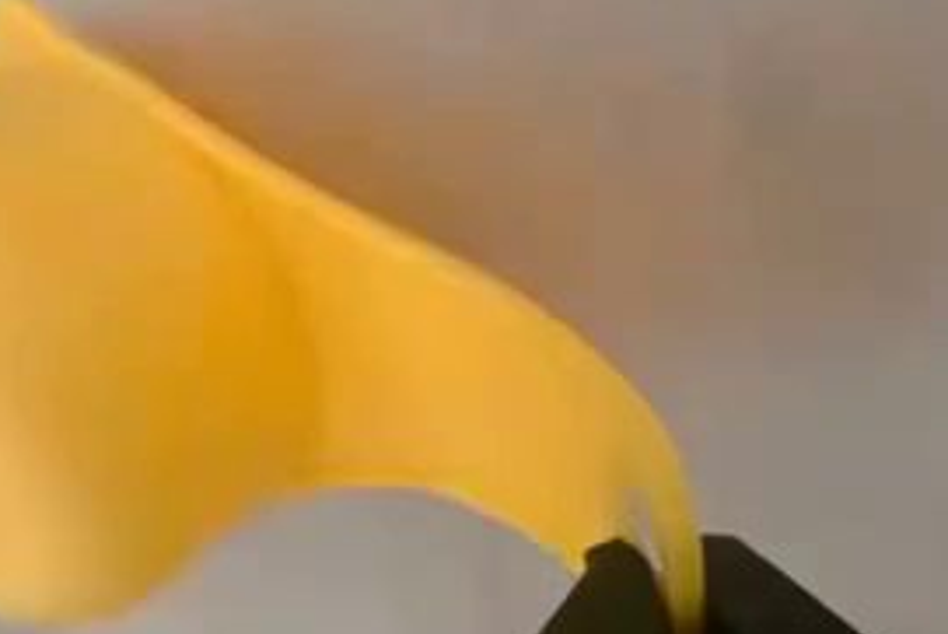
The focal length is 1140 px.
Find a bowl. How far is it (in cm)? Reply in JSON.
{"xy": [15, 408], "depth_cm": 12.1}
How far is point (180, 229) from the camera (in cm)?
13.4
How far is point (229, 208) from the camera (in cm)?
13.8
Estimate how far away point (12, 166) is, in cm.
12.8
